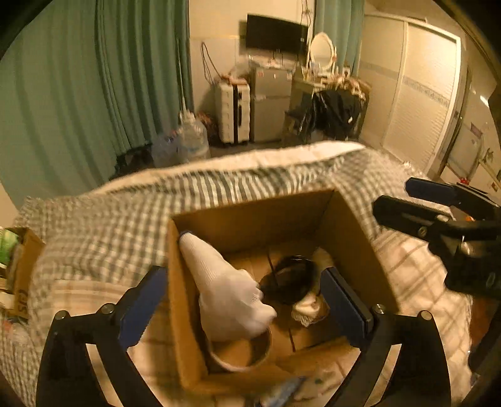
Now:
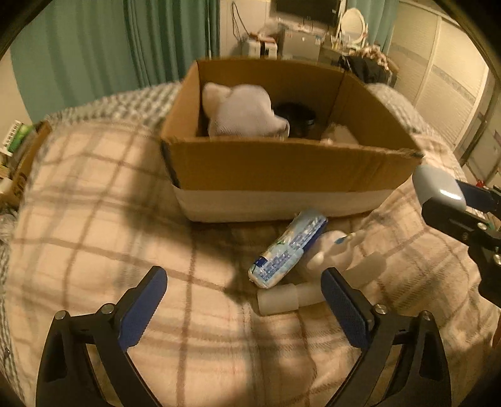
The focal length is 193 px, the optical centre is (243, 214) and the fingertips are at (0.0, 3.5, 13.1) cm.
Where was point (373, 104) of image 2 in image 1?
[358, 235]
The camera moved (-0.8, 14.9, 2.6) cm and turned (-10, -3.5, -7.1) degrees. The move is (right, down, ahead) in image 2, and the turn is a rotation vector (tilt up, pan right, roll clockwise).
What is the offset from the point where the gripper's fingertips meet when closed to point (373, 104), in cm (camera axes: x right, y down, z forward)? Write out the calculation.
Match in image 1: (358, 235)
Lens distortion: too large to triangulate
Depth ≈ 16.3 cm
Right of the camera ≈ 15.5 cm
Down from the camera ≈ -13.1 cm
Offset = (right, down, depth) − fingertips = (15.5, -13.1, 16.3) − (0.0, 3.5, 13.1) = (15.5, -16.6, 3.2) cm
Between the fingers? no
